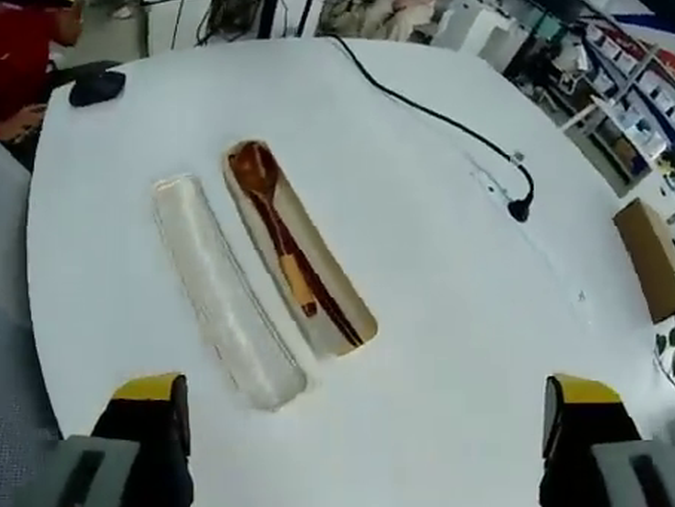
how far away is the spot at [176, 61] from the camera in this shot
Answer:
16.2 inches
how far away is the spot at [400, 243] from the camera in this shot
Answer:
12.9 inches
how far away is the spot at [320, 406] from the camera in this shot
Answer:
8.9 inches
how far away is the spot at [390, 210] from the camera in this shot
Answer:
13.7 inches
how far away is the spot at [95, 234] from the camera in this shot
Answer:
9.5 inches
